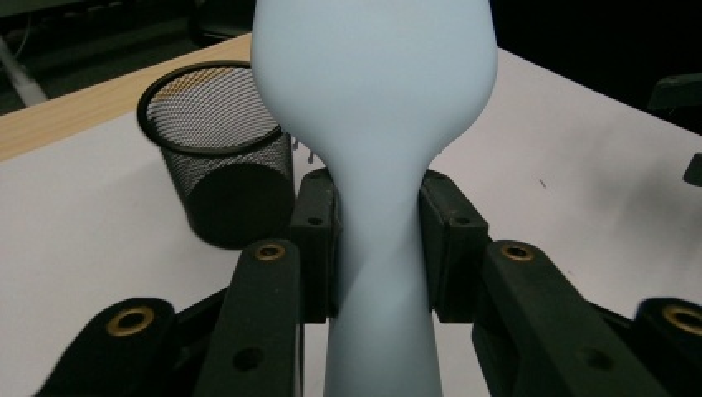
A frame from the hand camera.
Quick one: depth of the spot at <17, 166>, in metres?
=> 0.289 metres
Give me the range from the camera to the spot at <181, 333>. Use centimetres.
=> 6.3 centimetres
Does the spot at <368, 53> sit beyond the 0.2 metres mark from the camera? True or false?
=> False
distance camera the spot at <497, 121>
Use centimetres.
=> 38.4 centimetres
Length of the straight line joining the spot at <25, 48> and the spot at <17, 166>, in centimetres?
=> 169.4 centimetres
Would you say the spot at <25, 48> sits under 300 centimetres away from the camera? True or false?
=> True
